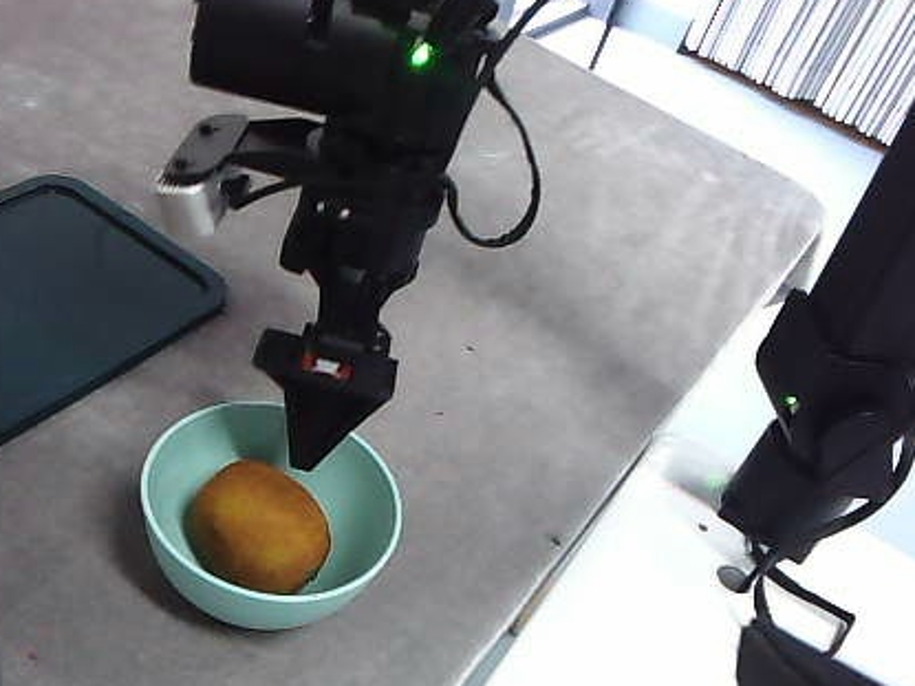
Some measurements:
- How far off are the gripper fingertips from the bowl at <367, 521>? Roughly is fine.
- The fingertips are 36 cm from the bowl at <367, 521>.
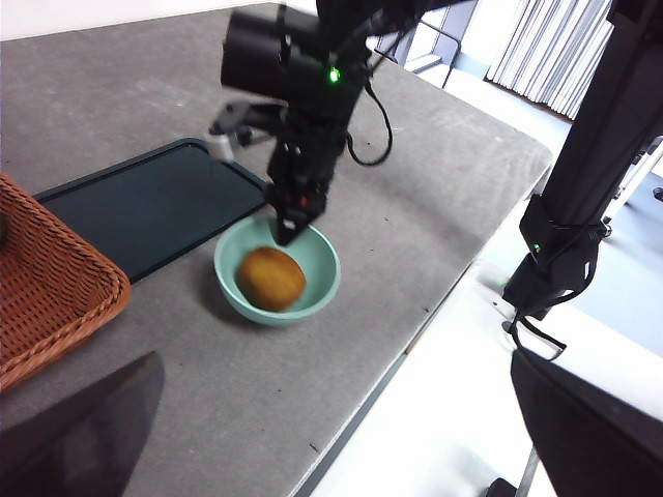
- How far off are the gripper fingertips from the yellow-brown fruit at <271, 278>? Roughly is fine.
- The fingertips are 35 cm from the yellow-brown fruit at <271, 278>.
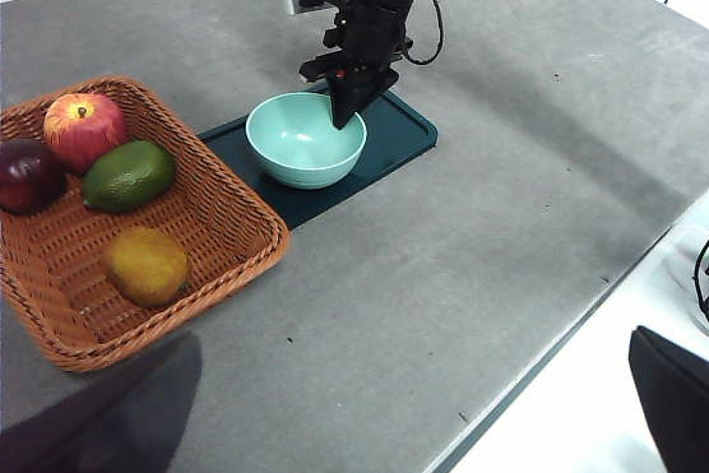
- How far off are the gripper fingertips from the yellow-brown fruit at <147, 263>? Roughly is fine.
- The fingertips are 40 cm from the yellow-brown fruit at <147, 263>.
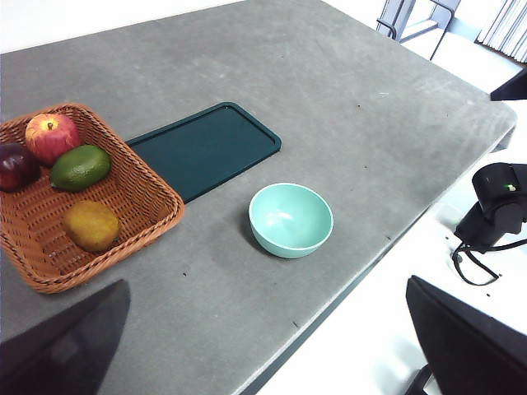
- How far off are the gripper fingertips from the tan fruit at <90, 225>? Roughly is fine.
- The fingertips are 40 cm from the tan fruit at <90, 225>.
